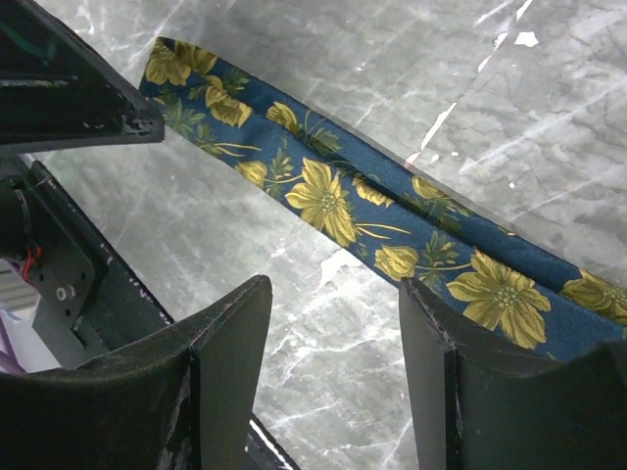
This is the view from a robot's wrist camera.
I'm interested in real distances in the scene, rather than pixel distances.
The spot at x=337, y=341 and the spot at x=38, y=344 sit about 30.1cm from each other.
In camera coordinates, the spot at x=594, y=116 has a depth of 15.8cm.
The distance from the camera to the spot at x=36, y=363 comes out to 39.7cm.
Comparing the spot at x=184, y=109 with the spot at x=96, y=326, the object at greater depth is the spot at x=96, y=326.
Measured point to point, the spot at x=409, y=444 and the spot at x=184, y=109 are 22.4cm apart.
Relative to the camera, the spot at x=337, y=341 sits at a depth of 23.3cm.
